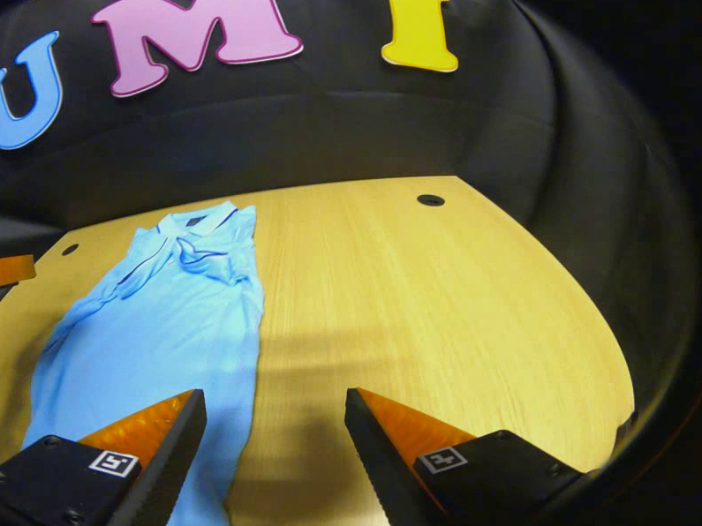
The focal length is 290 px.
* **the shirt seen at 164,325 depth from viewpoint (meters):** 0.270
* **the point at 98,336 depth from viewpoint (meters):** 0.239
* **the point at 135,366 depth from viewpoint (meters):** 0.215
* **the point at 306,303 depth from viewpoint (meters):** 0.310
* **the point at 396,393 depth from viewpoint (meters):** 0.216
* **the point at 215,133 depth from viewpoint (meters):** 0.454
